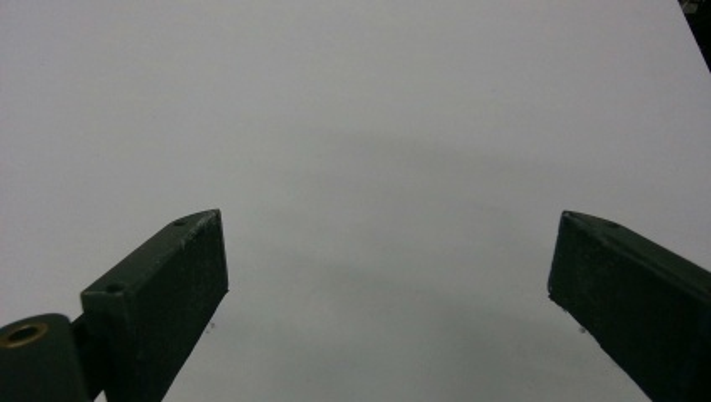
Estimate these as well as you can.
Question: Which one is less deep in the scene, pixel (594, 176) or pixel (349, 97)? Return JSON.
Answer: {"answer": "pixel (594, 176)"}

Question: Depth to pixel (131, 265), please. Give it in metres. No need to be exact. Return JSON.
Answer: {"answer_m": 0.07}

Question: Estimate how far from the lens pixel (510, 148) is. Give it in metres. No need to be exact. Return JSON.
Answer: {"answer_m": 0.16}

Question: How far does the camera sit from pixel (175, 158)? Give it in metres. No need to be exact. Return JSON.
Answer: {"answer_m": 0.17}

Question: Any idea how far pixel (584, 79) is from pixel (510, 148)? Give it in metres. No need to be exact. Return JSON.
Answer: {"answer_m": 0.07}

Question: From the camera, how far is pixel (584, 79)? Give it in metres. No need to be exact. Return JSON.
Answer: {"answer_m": 0.19}

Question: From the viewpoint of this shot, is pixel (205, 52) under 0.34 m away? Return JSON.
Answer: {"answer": true}

